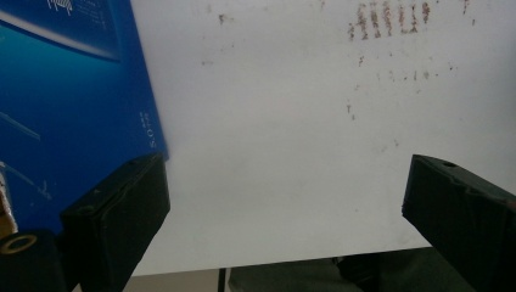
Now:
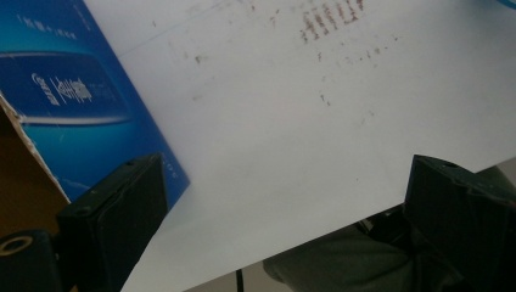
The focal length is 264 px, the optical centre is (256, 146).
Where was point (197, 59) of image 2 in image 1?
[221, 17]
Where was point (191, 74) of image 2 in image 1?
[208, 34]
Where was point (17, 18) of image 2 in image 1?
out of view
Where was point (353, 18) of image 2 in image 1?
[412, 29]
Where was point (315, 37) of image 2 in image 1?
[364, 36]
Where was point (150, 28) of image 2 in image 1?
out of view
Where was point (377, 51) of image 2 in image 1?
[426, 76]
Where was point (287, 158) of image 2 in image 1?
[287, 164]
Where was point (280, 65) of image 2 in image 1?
[314, 55]
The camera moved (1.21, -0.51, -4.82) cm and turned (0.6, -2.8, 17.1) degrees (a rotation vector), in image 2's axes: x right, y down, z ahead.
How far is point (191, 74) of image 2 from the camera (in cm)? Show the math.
Match in image 1: (208, 34)
Lens distortion: small
With the camera's turn undone = (208, 34) rotated by (-0.6, 2.8, -17.1) degrees = (191, 55)
Disparity in y = 55 - 74 = -19 px
Pixels from centre = 55 - 146 = -91 px
Depth = (focal length · move down - pixels from centre · move ahead) / disparity = (264 · (-0.51) - (-91) · (-4.82)) / (-19) = (-134.64 - 438.62) / (-19) = -573.26 / (-19) = 30.2 cm
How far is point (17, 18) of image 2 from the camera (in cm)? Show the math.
Match in image 1: out of view, so can't triangulate
Depth ≈ 17.5 cm
